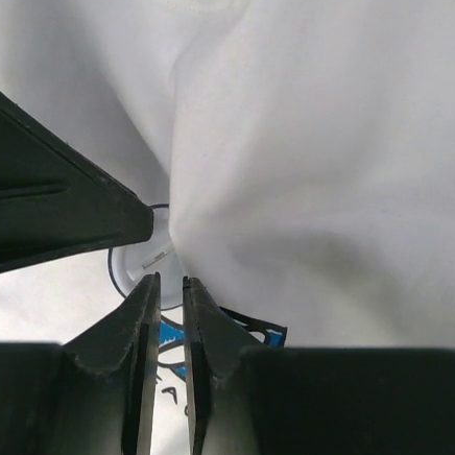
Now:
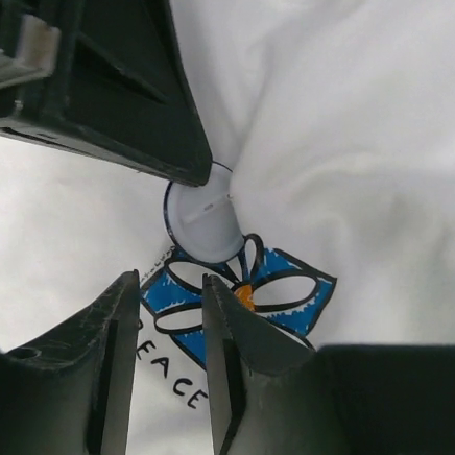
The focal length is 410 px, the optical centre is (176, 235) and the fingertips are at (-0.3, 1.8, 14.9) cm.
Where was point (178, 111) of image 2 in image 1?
[86, 186]
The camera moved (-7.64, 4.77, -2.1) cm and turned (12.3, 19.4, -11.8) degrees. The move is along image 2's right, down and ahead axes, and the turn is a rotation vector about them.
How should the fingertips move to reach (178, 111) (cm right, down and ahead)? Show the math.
Match in image 1: (86, 186)
Lens distortion: small
Corrected for the turn = (86, 186) rotated by (-12.3, -19.4, 11.8) degrees = (-71, 238)
Parallax in x = -71 − 178 = -249 px
Pixels from centre = -71 − 176 = -247 px
Depth = (focal length × move right − pixels from centre × move ahead) / parallax = (410 × (-7.64) − (-247) × (-2.1)) / (-249) = (-3132.4 − 518.7) / (-249) = -3651.1 / (-249) = 14.7 cm
Right of the camera = (x − centre x) × depth / focal length = (178 − 176) × 14.7 / 410 = 0.1 cm
Down from the camera = (y − centre y) × depth / focal length = (111 − 235) × 14.7 / 410 = -4.4 cm
Offset = (right, down, depth) − fingertips = (0.1, -4.4, 14.7) − (-0.3, 1.8, 14.9) = (0.4, -6.2, -0.2) cm
Between the fingers? no
